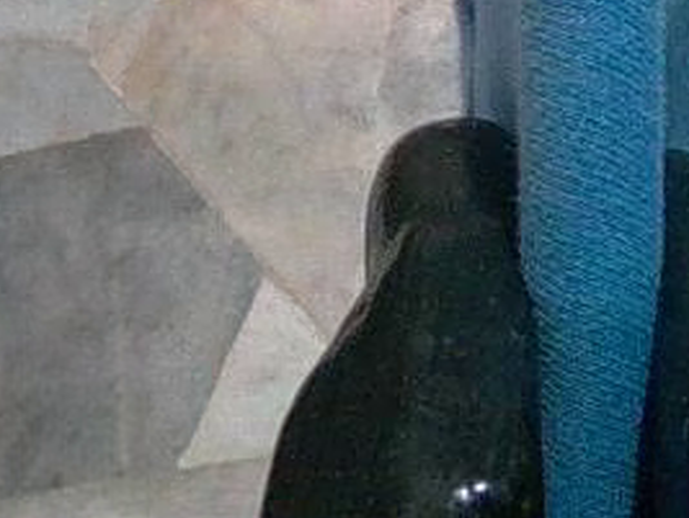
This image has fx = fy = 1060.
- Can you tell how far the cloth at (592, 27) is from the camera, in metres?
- 0.069 m
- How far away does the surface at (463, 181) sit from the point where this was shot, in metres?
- 0.078 m
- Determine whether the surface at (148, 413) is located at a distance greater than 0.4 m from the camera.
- yes
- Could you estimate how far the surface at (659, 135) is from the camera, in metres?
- 0.070 m
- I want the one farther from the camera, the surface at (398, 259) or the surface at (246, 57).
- the surface at (246, 57)
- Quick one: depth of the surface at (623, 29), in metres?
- 0.069 m
